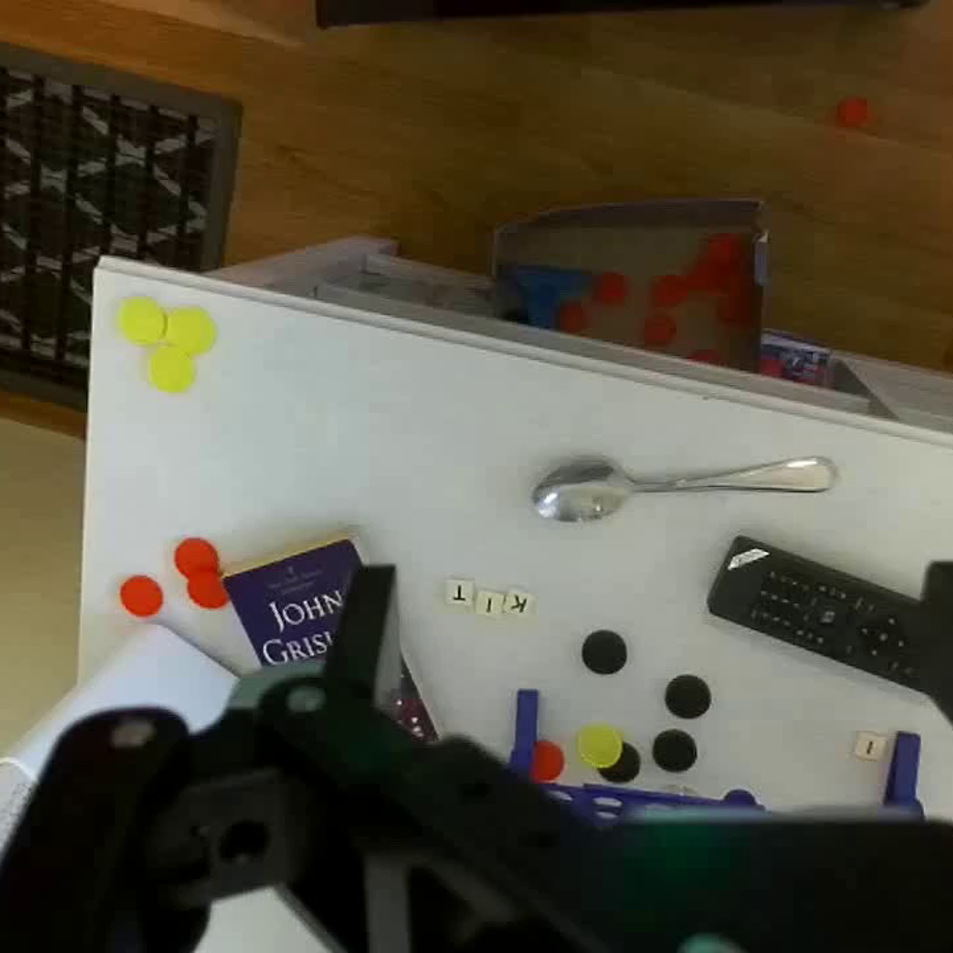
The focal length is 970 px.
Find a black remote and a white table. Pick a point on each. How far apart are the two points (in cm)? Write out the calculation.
Black remote: pixel (819, 613), depth ≈ 62.4 cm
White table: pixel (369, 424), depth ≈ 66.0 cm
Offset across the image ≈ 31.9 cm
Depth offset = 66.0 - 62.4 = 3.6 cm
Distance = √(offset across the image² + depth offset²) = √(31.9² + 3.6²) = 32.1 cm
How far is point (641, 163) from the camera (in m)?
1.158
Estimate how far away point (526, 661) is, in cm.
70.0
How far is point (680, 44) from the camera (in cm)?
110.9
